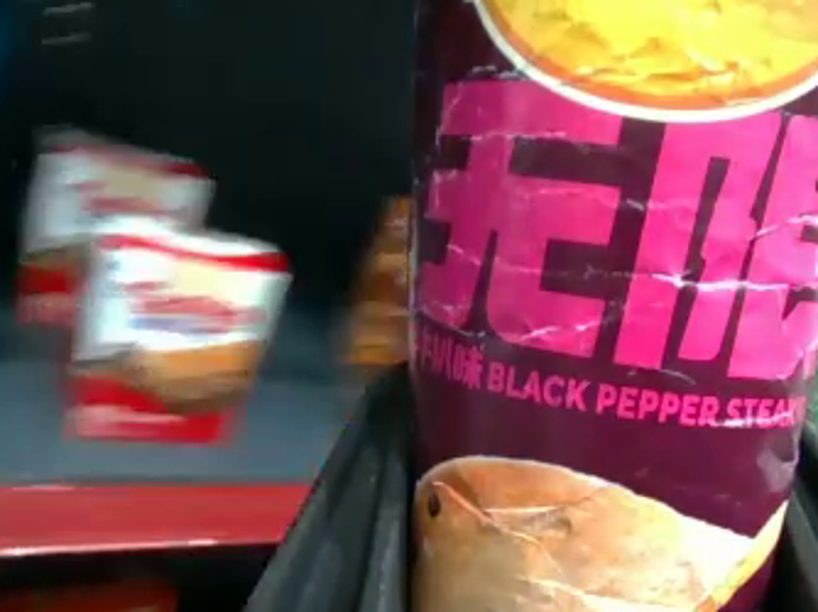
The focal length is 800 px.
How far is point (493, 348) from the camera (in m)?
0.083
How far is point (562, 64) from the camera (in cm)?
7.4
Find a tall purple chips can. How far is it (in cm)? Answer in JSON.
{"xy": [608, 346], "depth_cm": 7.9}
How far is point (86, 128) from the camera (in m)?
0.583
